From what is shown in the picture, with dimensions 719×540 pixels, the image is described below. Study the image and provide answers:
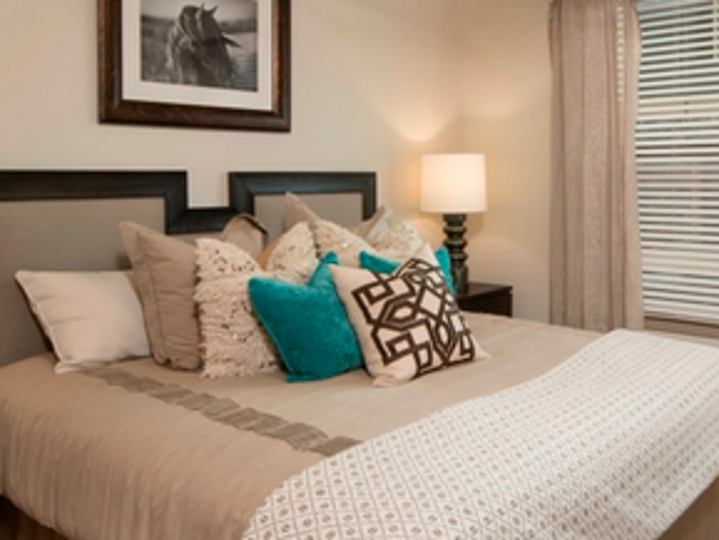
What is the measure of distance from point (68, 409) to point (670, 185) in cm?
287

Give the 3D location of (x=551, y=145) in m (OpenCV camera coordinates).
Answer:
(1.07, -0.69, 4.02)

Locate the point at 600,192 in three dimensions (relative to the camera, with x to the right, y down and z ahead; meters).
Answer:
(1.25, -0.40, 3.74)

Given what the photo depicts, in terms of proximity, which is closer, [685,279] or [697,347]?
[697,347]

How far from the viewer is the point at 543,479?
159 cm

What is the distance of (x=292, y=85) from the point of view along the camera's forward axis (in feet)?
12.0

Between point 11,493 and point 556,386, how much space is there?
1.54 m

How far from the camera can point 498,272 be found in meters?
4.42

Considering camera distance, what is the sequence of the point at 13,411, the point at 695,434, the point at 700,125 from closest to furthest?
the point at 695,434
the point at 13,411
the point at 700,125

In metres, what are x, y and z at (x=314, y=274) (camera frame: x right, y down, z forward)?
(-0.13, 0.01, 2.59)

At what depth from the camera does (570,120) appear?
150 inches

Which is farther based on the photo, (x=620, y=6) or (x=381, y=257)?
(x=620, y=6)

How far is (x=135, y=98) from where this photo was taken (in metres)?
3.13

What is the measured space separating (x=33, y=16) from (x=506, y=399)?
2192mm

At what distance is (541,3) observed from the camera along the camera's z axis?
4026mm

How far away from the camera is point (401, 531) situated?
139 cm

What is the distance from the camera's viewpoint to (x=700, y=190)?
140 inches

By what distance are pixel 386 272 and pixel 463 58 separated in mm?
2239

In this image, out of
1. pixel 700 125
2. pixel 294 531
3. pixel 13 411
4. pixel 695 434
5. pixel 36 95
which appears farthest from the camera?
pixel 700 125

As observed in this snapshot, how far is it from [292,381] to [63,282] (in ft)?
3.12

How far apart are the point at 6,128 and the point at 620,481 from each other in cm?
237

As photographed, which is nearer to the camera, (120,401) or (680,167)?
(120,401)

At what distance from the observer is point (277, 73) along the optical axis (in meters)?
3.56
